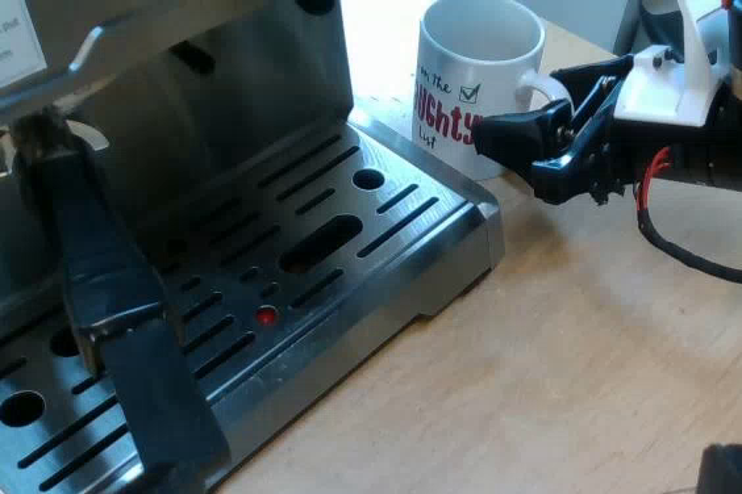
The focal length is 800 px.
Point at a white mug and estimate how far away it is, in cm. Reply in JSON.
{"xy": [474, 79], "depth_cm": 49.2}
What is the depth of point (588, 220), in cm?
54.4
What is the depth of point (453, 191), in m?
0.467
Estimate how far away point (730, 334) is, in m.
0.492
